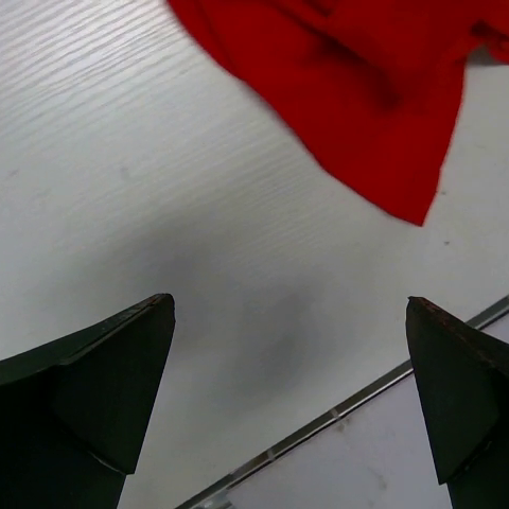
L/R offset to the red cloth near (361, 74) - 3.5 cm right
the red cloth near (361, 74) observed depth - 21.6 cm
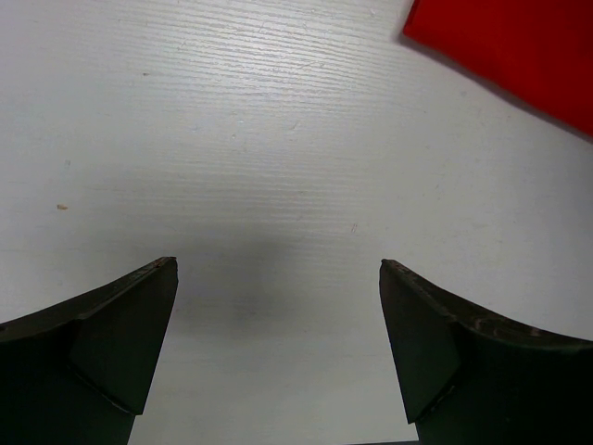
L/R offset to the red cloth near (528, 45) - 16.4 cm right
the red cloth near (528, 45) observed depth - 24.0 cm
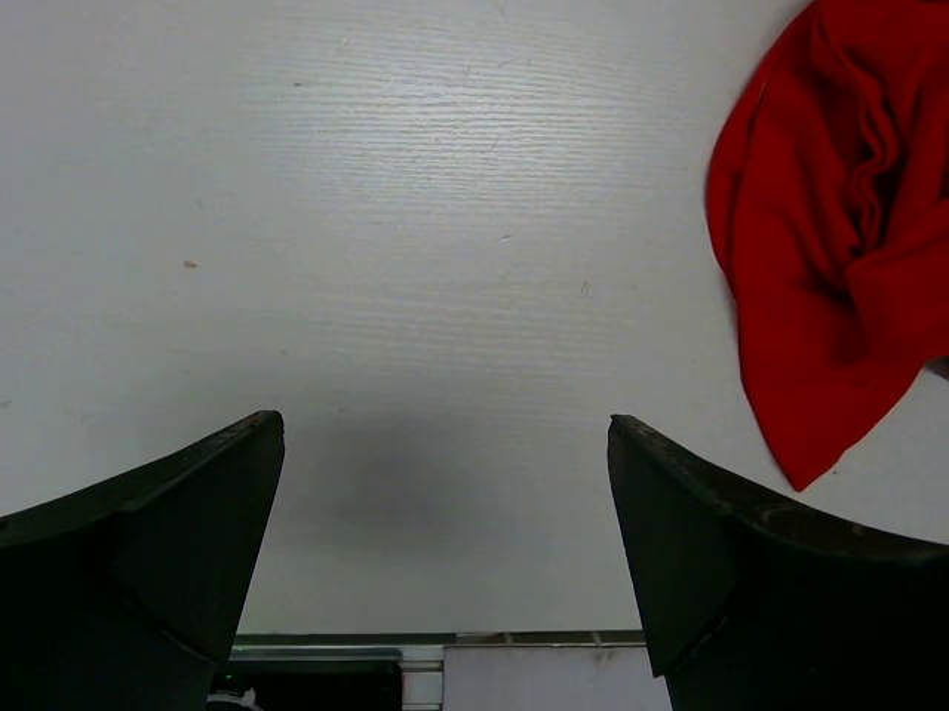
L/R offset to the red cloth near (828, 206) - 18.1 cm right
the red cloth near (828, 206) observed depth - 27.9 cm
